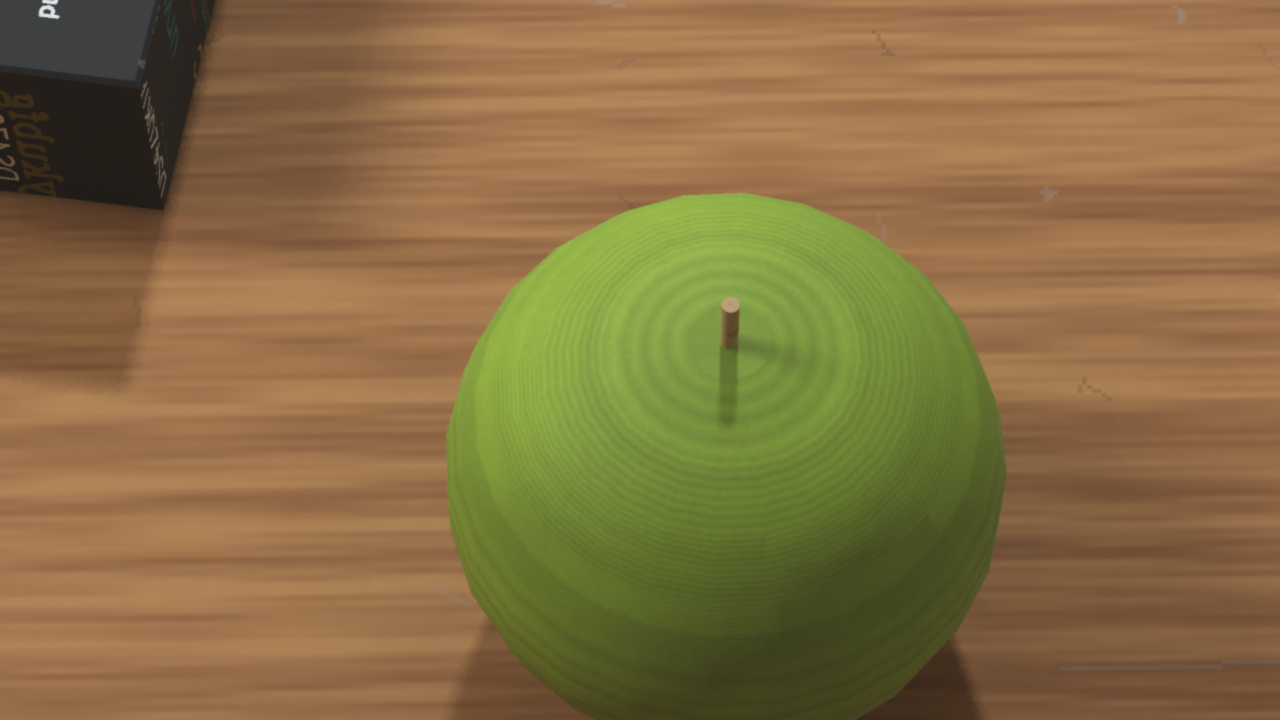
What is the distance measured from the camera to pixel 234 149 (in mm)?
661

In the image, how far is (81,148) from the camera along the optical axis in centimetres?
64.1

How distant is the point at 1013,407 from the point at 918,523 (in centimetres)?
8.4

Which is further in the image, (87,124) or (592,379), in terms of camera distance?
(87,124)

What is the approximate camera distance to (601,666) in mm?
562

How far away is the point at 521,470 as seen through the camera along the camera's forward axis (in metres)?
0.558

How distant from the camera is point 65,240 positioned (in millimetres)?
652

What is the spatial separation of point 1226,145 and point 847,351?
13.1 centimetres

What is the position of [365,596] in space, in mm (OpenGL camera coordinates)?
(-43, -37, -619)

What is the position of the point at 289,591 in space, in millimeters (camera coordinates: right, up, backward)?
(-55, -36, -620)

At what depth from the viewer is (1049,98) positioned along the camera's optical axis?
666mm

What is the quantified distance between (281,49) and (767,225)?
133 mm

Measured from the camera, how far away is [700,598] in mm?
549

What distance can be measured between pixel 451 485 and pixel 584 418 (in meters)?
0.032

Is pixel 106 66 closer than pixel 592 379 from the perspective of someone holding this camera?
No

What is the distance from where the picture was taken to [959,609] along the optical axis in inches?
22.55

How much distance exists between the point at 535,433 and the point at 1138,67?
161mm

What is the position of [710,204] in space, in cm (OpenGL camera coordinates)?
(1.0, 2.3, -57.7)

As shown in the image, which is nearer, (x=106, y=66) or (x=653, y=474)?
(x=653, y=474)

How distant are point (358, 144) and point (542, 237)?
36mm

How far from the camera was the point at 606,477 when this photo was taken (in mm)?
550
